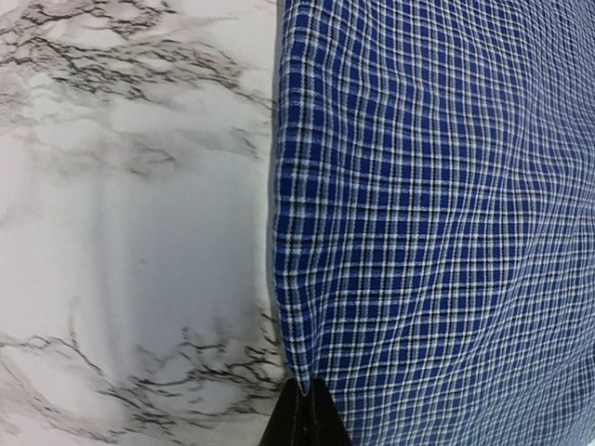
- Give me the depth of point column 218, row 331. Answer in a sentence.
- Looking through the camera, point column 218, row 331 is about 9.0 centimeters away.
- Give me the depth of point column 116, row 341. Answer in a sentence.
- Looking through the camera, point column 116, row 341 is about 8.4 centimeters away.
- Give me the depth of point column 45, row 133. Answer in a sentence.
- Looking through the camera, point column 45, row 133 is about 7.6 centimeters away.
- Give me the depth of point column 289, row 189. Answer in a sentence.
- Looking through the camera, point column 289, row 189 is about 8.7 centimeters away.
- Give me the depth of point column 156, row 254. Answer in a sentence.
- Looking through the camera, point column 156, row 254 is about 8.6 centimeters away.
